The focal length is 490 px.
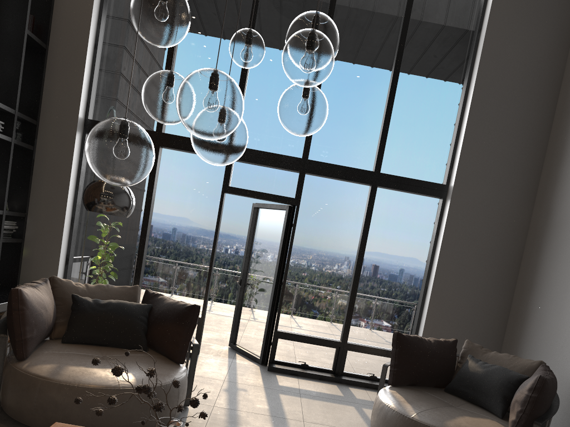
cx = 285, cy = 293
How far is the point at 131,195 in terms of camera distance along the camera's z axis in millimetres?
3102

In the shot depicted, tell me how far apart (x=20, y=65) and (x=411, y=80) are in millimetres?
4214

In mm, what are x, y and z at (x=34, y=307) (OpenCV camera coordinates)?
(-1784, 103, 3473)

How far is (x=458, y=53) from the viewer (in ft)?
18.5

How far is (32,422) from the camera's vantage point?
321 centimetres

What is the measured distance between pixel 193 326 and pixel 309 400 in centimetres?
158

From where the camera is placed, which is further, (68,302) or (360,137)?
(360,137)

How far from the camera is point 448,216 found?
18.3 ft

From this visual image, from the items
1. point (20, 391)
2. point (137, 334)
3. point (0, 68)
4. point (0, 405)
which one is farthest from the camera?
point (0, 68)

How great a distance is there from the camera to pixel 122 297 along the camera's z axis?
14.3ft

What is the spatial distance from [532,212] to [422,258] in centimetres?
132

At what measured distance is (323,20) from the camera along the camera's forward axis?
1.89 m

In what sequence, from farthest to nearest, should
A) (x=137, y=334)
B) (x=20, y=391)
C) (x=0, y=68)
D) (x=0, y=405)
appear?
(x=0, y=68)
(x=137, y=334)
(x=0, y=405)
(x=20, y=391)

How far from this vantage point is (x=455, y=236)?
559cm

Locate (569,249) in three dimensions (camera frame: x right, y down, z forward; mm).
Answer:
(2769, -417, 4738)

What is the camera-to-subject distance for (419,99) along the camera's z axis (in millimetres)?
5700

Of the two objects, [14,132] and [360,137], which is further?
[360,137]

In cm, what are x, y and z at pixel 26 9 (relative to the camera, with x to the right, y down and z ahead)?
(-257, -282, 485)

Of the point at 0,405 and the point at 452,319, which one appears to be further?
the point at 452,319

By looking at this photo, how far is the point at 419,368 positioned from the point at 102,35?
5.06m

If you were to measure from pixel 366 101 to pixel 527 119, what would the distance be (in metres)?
1.81

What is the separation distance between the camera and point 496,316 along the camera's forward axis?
5696 millimetres

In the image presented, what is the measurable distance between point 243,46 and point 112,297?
9.08ft
